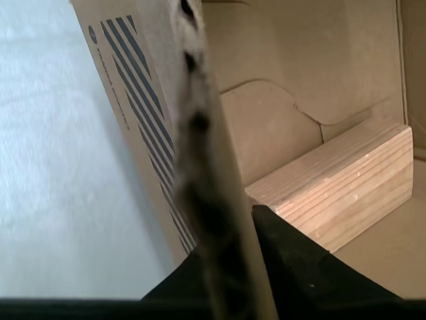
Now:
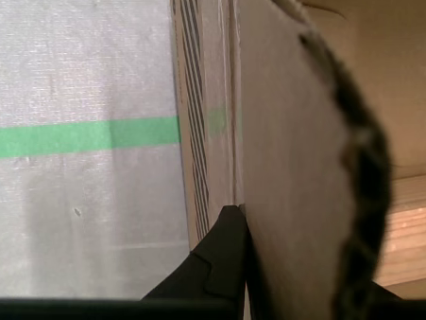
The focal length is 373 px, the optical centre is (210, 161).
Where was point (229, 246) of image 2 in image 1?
on the gripper
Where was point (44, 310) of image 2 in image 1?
on the gripper
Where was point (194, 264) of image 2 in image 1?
on the gripper
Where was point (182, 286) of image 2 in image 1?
on the gripper
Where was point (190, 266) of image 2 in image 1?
on the gripper
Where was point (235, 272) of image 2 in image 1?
on the gripper
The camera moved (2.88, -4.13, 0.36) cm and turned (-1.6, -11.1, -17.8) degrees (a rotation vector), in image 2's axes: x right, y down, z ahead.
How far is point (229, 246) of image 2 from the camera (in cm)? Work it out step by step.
In image 1: it moves with the camera, so can't triangulate
Estimated depth ≈ 7.6 cm
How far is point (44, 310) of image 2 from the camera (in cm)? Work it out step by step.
In image 1: it moves with the camera, so can't triangulate
Estimated depth ≈ 3.4 cm
